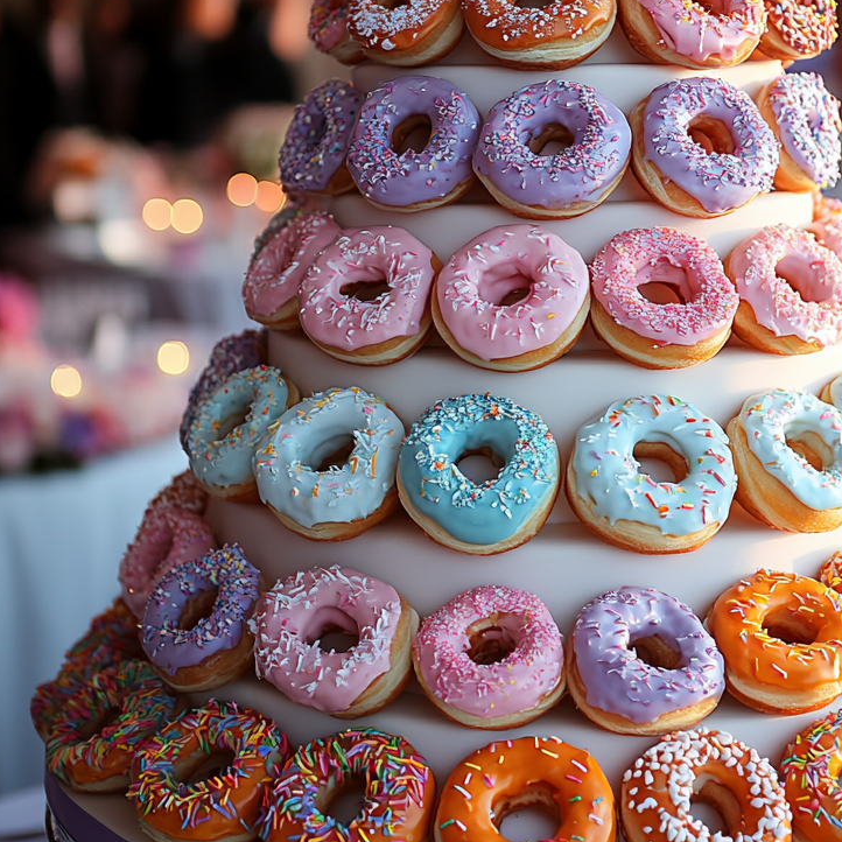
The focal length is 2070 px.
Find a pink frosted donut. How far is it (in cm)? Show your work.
Position in the image: (328, 615)
Opposite edges: (252, 618), (408, 660)
Apparent size = sqrt((408 - 252)^2 + (660 - 618)^2) = 162 px
Physical size: about 8.1 cm
Depth = focal length * physical size / apparent size = 2070 * 8.1 / 162 = 103.5 cm
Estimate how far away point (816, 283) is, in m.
1.10
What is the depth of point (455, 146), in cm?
108.7
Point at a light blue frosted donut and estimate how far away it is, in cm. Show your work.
Position in the image: (643, 491)
Opposite edges: (574, 444), (735, 486)
Apparent size = sqrt((735 - 574)^2 + (486 - 444)^2) = 166 px
Physical size: about 8.3 cm
Depth = focal length * physical size / apparent size = 2070 * 8.3 / 166 = 103.5 cm
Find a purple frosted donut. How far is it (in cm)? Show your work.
Position in the image: (562, 168)
Opposite edges: (475, 168), (630, 130)
Apparent size = sqrt((630 - 475)^2 + (168 - 130)^2) = 160 px
Physical size: about 8.3 cm
Depth = focal length * physical size / apparent size = 2070 * 8.3 / 160 = 107.4 cm
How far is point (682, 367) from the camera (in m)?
1.07
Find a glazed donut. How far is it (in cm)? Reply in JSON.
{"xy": [525, 790], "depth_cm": 99.3}
